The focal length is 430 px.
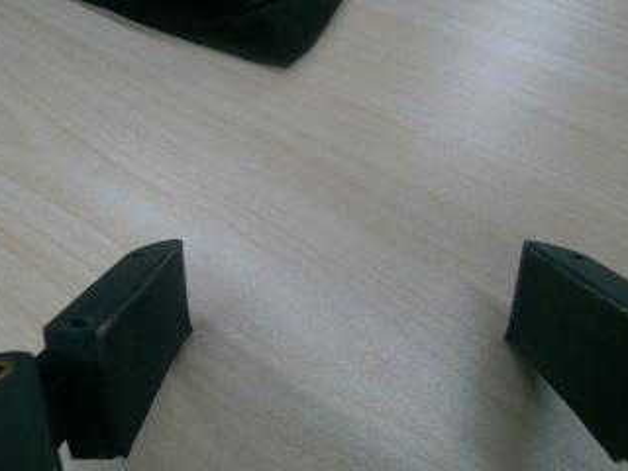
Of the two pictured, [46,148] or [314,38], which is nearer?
[46,148]

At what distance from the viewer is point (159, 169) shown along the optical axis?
13.5cm

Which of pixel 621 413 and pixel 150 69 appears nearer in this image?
pixel 621 413

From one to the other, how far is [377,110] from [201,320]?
0.305 feet

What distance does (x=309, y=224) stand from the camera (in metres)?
0.126

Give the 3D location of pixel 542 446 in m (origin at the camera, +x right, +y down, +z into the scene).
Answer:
(0.052, 0.048, 0.097)

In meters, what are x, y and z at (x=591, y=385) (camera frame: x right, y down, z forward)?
(0.047, 0.025, 0.072)

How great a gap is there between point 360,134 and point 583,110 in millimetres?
82

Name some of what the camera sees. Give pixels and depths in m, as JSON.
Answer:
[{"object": "cloth", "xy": [267, 30], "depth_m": 0.157}]

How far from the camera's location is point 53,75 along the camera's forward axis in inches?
6.20

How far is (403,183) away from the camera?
5.29 inches

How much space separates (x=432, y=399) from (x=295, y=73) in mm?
121

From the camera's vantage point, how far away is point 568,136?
0.146 metres

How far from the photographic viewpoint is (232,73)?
159 millimetres

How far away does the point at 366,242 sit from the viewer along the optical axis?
123 mm

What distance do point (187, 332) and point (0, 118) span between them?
0.356 feet

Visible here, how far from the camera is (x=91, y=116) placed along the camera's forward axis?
0.147m

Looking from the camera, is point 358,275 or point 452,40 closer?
point 358,275
